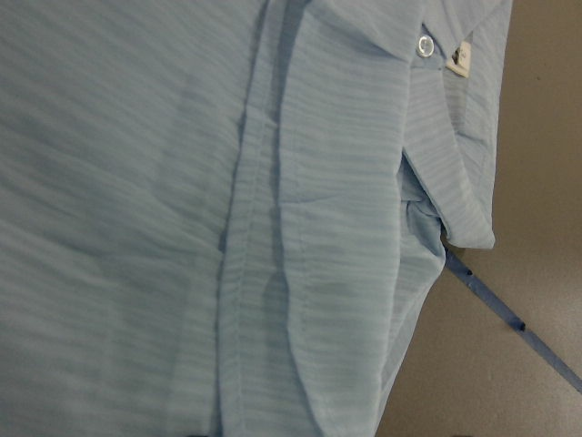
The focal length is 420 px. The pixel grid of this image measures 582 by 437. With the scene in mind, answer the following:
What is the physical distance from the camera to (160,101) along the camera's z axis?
140 millimetres

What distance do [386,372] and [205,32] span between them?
166 millimetres

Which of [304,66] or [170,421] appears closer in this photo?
[170,421]

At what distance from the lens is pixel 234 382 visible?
0.491ft

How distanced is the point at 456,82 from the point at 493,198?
0.080 m

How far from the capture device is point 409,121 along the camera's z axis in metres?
0.216

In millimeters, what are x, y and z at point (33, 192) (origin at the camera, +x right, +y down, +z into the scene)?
(-72, -7, 117)

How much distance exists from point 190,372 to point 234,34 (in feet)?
0.405

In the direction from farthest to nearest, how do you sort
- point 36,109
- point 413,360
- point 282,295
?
1. point 413,360
2. point 282,295
3. point 36,109

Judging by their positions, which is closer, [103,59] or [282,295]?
[103,59]

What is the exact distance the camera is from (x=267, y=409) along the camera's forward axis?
155 millimetres

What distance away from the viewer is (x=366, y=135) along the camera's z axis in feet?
0.625

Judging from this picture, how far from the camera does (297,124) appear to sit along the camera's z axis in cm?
17.2

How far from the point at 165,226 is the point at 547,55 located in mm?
351

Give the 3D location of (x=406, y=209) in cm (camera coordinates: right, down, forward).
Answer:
(5.8, -0.4, 21.1)

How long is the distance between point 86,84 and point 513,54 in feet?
0.978

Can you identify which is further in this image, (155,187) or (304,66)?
(304,66)

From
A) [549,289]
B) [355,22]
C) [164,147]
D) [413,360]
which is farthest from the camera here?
[549,289]

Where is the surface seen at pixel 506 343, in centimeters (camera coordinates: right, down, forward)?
(13.9, 8.2, 27.2)

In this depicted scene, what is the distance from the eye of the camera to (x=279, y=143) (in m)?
0.167

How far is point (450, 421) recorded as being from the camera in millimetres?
230

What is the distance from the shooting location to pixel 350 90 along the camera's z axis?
0.189 metres

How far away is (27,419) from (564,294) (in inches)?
14.15
